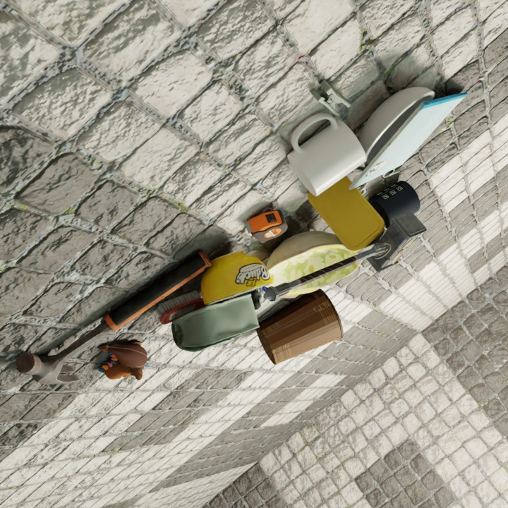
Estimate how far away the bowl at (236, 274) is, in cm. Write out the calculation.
Edge pixels: (200, 288), (266, 268)
Real size parallel to the image plane ≈ 11.5 cm
Apparent size = √((266 − 200)² + (288 − 268)²) = 69 px
Focal length ≈ 650 px
Distance = focal length × real size / apparent size = 650 × 11.5 / 69 = 108.3 cm
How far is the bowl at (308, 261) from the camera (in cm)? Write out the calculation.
Edge pixels: (271, 282), (357, 252)
Real size parallel to the image plane ≈ 16.9 cm
Apparent size = √((357 − 271)² + (282 − 252)²) = 91 px
Distance = focal length × real size / apparent size = 650 × 16.9 / 91 = 120.7 cm
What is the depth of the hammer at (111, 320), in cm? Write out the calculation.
Edge pixels: (20, 372), (210, 262)
Real size parallel to the image plane ≈ 34.3 cm
Apparent size = √((210 − 20)² + (372 − 262)²) = 220 px
Distance = focal length × real size / apparent size = 650 × 34.3 / 220 = 101.3 cm
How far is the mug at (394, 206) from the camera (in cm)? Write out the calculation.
Edge pixels: (378, 213), (415, 191)
Real size parallel to the image plane ≈ 8.8 cm
Apparent size = √((415 − 378)² + (213 − 191)²) = 43 px
Distance = focal length × real size / apparent size = 650 × 8.8 / 43 = 133.0 cm
